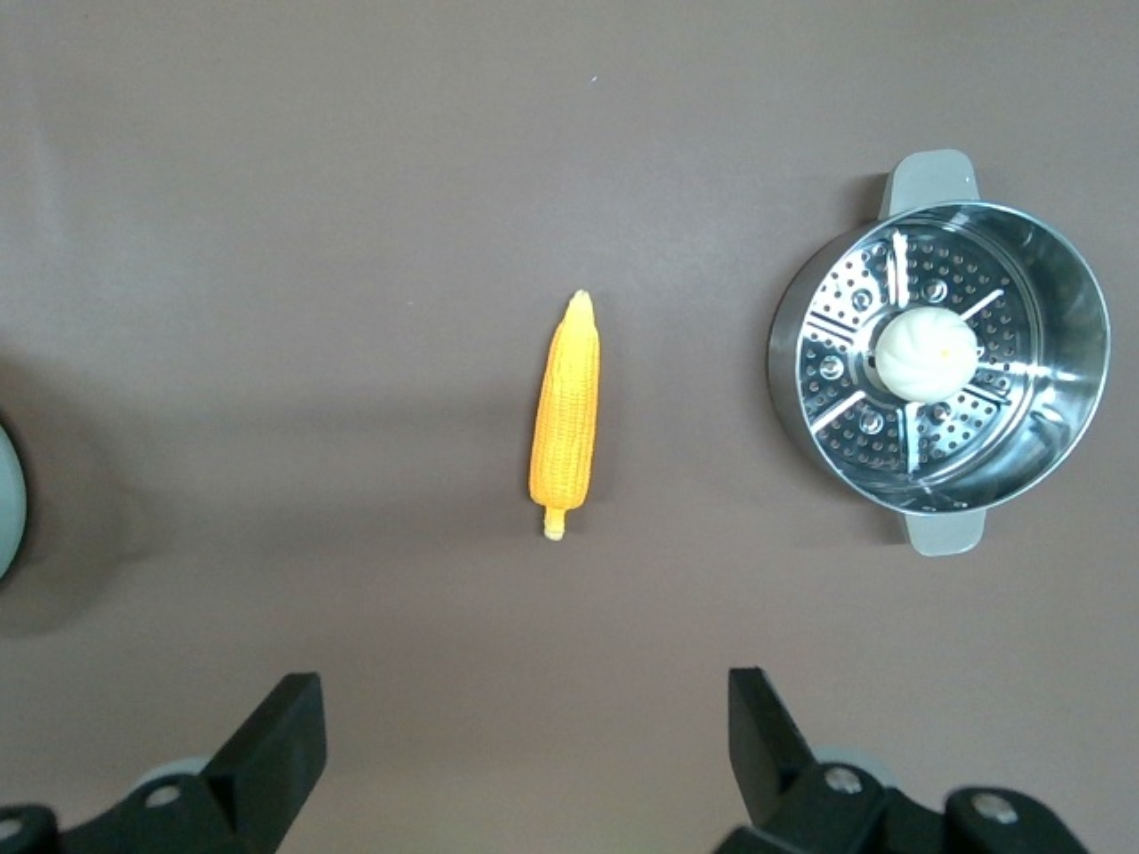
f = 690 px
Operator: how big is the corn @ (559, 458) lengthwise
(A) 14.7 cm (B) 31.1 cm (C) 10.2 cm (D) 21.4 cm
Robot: (D)
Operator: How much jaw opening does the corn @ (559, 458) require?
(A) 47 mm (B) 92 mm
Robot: (A)
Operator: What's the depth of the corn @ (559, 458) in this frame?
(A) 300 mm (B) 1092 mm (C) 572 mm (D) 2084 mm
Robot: (C)
